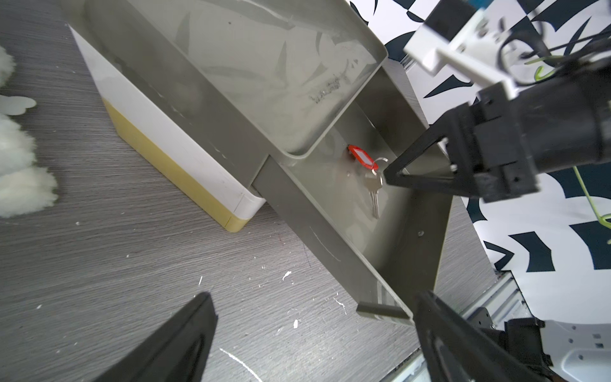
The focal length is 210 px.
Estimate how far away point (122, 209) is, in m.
0.246
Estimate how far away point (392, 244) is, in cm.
24.0
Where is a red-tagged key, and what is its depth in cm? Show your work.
Location: (363, 158)
Opposite edges: (350, 144), (375, 170)
Span in the image = sqrt((375 - 350)**2 + (170 - 144)**2) = 36 px
Physical span ~ 4.0 cm
Depth = focal length * physical span / span in the image = 210 * 4.0 / 36 = 23.3 cm
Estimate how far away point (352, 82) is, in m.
0.193
